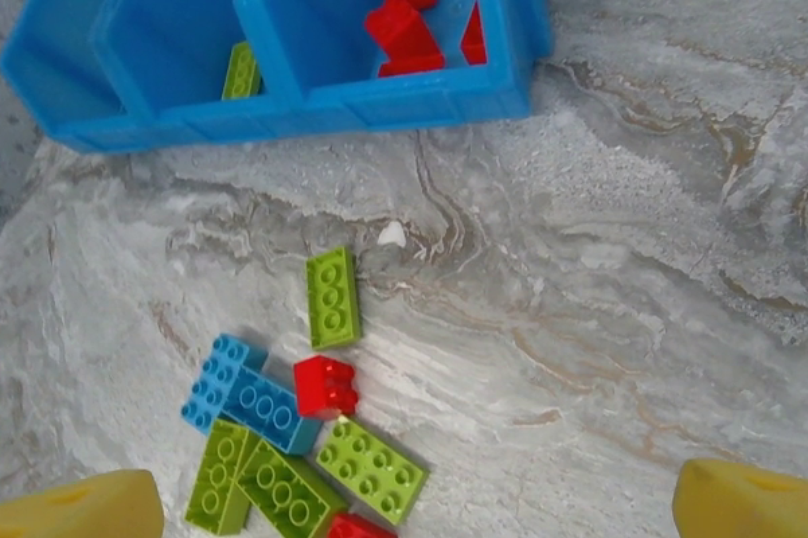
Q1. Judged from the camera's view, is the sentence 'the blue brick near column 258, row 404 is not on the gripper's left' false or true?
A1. false

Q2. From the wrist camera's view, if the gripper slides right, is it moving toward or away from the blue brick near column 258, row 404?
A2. away from

